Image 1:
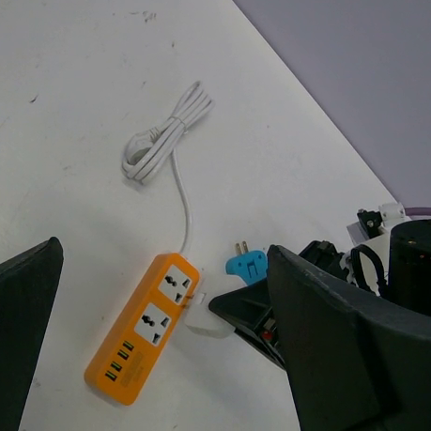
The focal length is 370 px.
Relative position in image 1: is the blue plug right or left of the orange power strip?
right
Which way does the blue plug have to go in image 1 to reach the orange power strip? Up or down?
down
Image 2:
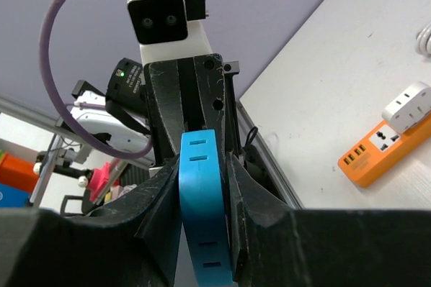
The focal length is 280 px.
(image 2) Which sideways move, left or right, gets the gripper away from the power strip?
left
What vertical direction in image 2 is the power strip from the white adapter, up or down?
down
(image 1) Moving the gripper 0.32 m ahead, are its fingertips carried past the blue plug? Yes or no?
Yes
